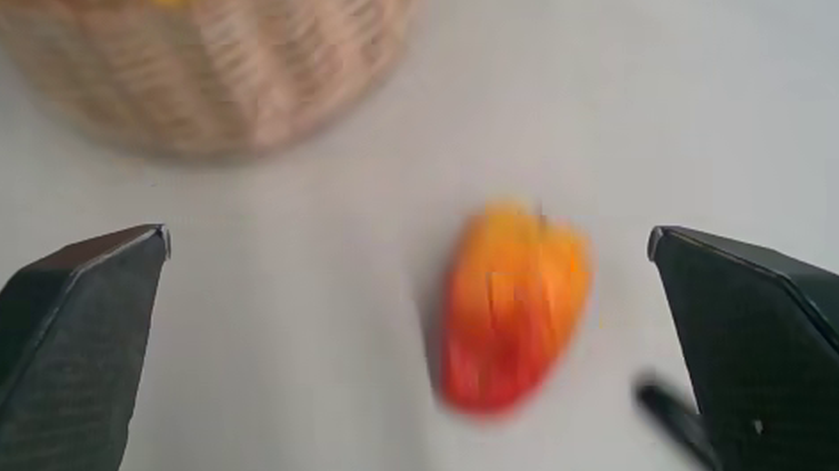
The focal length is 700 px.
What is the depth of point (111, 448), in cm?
8.1
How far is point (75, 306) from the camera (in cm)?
7.3
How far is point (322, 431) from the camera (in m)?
0.24
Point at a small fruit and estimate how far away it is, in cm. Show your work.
Pixel: (519, 279)
Edges: (476, 412), (541, 217)
Span in pixels = √((541 − 476)² + (412 − 217)²) = 206 px
True span ≈ 6.9 cm
Distance from the camera = focal length × true span ÷ span in pixels = 700 × 6.9 ÷ 206 = 23.4 cm
